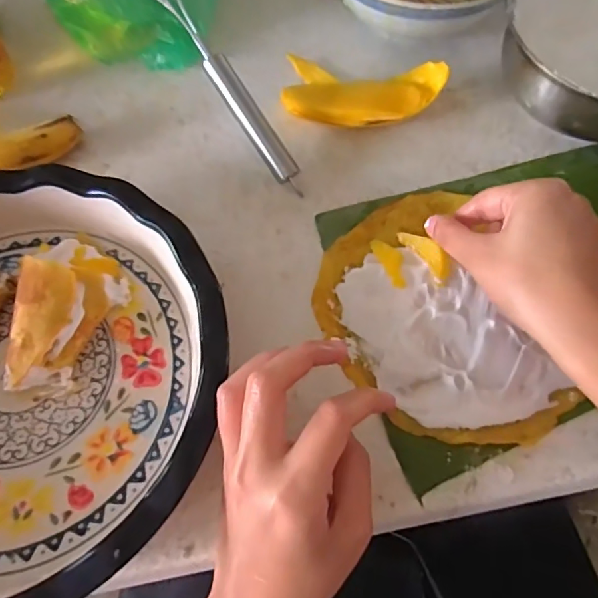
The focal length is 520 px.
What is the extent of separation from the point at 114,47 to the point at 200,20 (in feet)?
0.260

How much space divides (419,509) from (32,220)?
1.017 ft

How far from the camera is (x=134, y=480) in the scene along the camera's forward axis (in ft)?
0.977

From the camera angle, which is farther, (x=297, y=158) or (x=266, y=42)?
(x=266, y=42)

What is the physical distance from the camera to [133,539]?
0.250 metres

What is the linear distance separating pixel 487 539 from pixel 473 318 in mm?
289

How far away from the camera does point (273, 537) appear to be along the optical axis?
0.235 metres

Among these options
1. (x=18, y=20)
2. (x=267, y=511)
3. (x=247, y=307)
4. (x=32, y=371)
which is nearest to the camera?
(x=267, y=511)

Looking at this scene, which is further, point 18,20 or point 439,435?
point 18,20

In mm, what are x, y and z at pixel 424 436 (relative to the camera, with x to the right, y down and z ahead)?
(72, 79, 312)

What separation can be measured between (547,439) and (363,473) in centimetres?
12.2

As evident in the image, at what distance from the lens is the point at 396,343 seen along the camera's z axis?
13.11 inches

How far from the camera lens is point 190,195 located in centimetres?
38.2

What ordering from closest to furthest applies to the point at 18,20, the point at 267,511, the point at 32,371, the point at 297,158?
the point at 267,511 < the point at 32,371 < the point at 297,158 < the point at 18,20

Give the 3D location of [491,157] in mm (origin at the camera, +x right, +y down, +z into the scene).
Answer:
(146, -108, 394)

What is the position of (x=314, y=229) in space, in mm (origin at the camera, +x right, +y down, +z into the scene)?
(11, -51, 372)

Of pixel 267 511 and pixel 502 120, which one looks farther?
pixel 502 120

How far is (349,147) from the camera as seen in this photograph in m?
0.400

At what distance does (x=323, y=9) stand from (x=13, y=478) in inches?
17.50

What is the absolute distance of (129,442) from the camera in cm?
30.6

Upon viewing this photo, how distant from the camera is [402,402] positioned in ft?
1.052

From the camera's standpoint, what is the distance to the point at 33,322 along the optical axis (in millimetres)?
306

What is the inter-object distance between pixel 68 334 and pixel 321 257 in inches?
6.73
